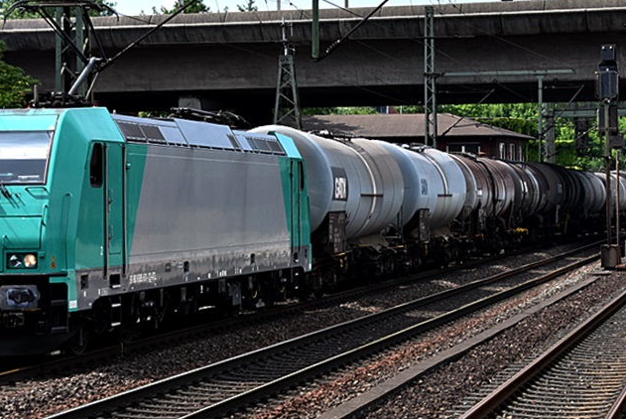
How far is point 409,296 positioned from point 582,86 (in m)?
24.2

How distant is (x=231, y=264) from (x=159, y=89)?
82.7 feet

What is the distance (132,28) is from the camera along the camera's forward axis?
141ft

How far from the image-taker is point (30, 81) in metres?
32.8

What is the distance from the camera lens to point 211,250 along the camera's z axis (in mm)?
18561

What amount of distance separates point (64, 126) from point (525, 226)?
3511 centimetres

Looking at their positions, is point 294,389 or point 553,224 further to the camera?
point 553,224

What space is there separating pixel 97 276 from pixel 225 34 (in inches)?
1126

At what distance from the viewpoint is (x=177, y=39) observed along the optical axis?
42591mm

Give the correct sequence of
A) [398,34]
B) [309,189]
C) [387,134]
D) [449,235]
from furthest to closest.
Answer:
1. [387,134]
2. [398,34]
3. [449,235]
4. [309,189]

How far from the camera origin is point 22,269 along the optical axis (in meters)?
13.9

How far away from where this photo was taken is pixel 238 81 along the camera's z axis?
43.9m

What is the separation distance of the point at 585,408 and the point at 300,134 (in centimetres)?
1188

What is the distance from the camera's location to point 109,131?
15.2 m

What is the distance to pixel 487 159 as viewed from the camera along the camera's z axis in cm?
4055

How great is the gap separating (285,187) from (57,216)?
324 inches

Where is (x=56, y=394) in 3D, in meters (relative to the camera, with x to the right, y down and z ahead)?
(-2.67, 1.92, 12.71)

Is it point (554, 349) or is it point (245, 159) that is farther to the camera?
point (245, 159)

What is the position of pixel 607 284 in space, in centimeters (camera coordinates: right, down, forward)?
(702, 178, 2934)

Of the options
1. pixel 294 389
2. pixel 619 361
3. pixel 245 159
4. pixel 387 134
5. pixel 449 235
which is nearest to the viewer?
pixel 294 389

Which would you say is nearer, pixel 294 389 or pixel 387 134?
pixel 294 389

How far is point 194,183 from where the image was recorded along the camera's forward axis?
58.1ft

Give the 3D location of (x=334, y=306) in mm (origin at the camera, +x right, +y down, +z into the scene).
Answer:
(420, 1866, 23698)
